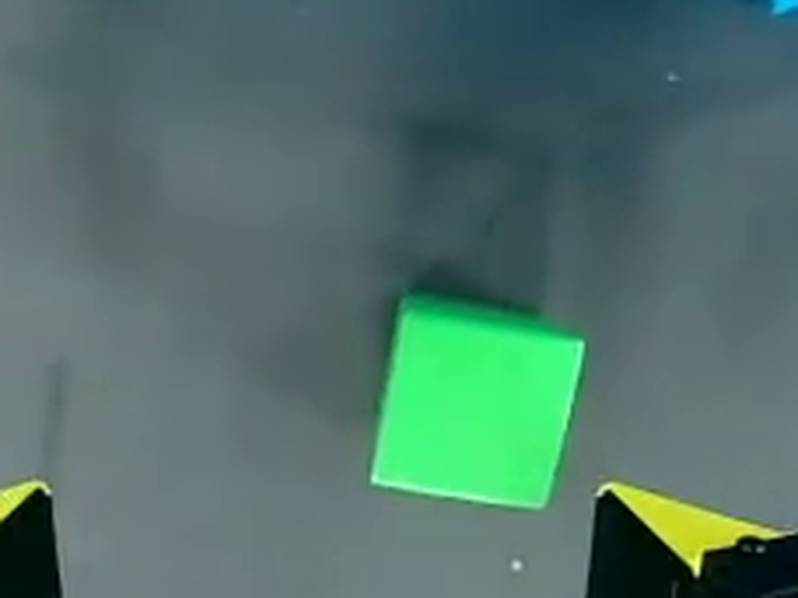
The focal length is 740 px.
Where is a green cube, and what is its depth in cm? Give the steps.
Pixel: (477, 403)
Edges: (387, 387), (570, 422)
Apparent size = √((570 - 387)² + (422 - 387)²) = 186 px
Actual size ≈ 3.0 cm
Depth = focal length · actual size / apparent size = 740 · 3.0 / 186 = 11.9 cm
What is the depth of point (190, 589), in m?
0.15
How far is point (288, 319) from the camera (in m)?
0.14
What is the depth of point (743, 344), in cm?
13.7
